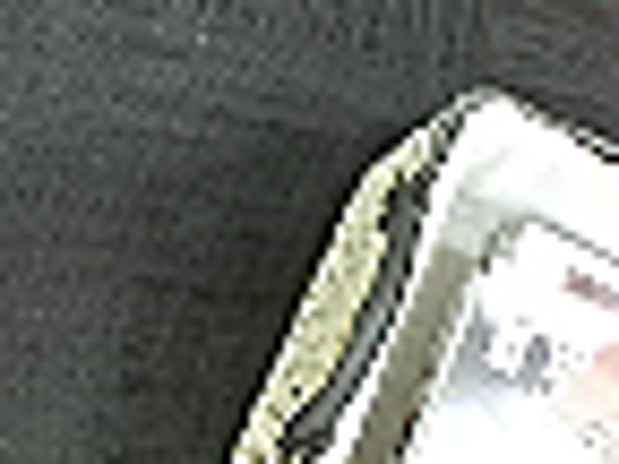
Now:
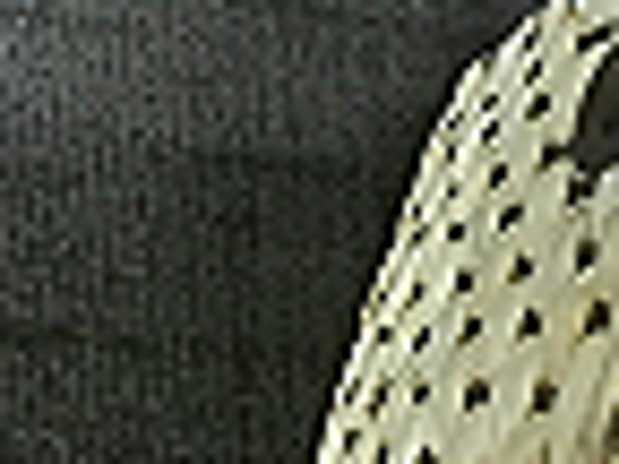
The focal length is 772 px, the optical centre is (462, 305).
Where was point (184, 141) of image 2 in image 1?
[229, 197]
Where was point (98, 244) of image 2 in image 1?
[188, 244]
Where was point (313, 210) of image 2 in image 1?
[290, 232]
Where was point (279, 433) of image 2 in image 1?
[266, 338]
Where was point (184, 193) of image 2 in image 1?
[228, 221]
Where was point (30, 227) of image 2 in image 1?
[158, 235]
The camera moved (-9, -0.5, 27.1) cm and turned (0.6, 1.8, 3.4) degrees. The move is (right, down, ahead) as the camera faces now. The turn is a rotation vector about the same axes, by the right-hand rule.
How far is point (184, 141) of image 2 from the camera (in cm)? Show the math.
In image 1: (229, 197)
Lens distortion: small
With the camera's turn undone = (229, 197) rotated by (-0.6, -1.8, -3.4) degrees = (197, 219)
Shift in y = 219 - 141 = 78 px
Pixels from centre = 219 - 305 = -86 px
Depth = (focal length × move down - pixels from centre × move ahead) / shift = (772 × (-0.5) - (-86) × 27.1) / 78 = (-386 - (-2330.6)) / 78 = 1944.6 / 78 = 24.9 cm
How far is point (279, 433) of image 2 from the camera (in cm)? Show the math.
In image 1: (266, 338)
Lens distortion: small
With the camera's turn undone = (266, 338) rotated by (-0.6, -1.8, -3.4) degrees = (242, 359)
Shift in y = 359 - 433 = -74 px
Pixels from centre = 359 - 305 = 54 px
Depth = (focal length × move down - pixels from centre × move ahead) / shift = (772 × (-0.5) - 54 × 27.1) / (-74) = (-386 - 1463.4) / (-74) = -1849.4 / (-74) = 25.0 cm
